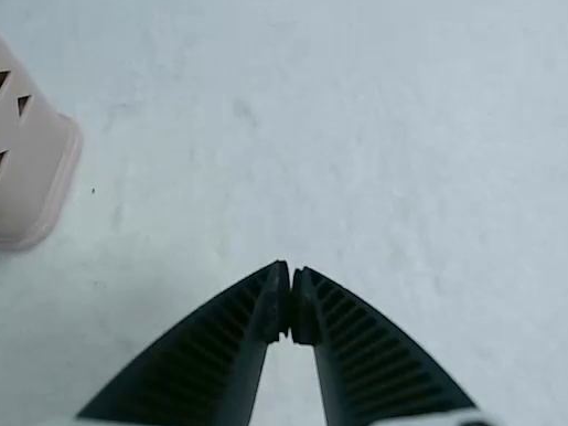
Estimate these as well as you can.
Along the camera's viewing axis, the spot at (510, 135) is 24.2 cm out.
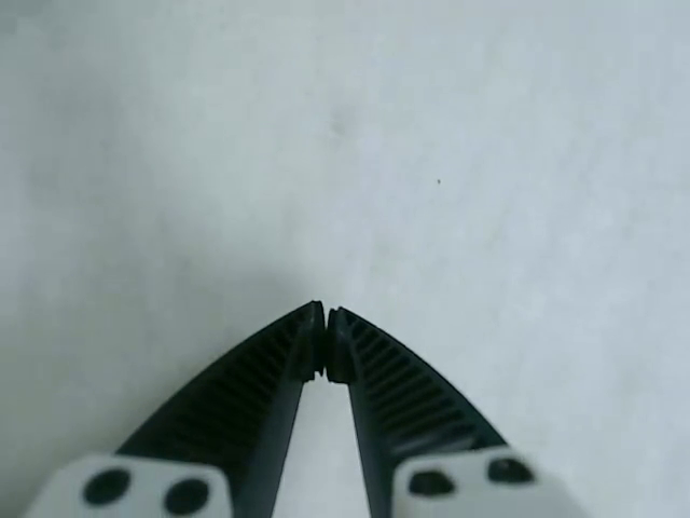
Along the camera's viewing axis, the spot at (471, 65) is 15.8 cm out.
